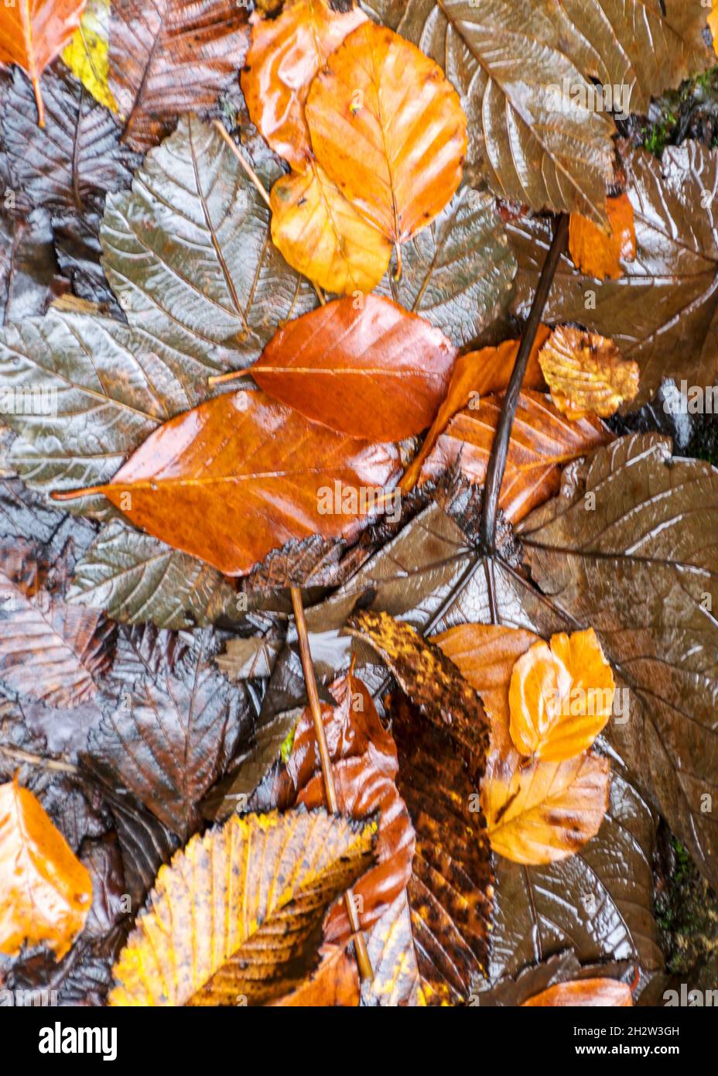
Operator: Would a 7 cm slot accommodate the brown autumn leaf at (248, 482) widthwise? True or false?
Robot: True.
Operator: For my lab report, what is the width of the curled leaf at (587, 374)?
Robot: 2.3 cm.
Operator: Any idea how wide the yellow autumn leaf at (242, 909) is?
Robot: 4.7 cm.
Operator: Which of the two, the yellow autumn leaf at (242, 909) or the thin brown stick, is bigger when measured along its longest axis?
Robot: The thin brown stick.
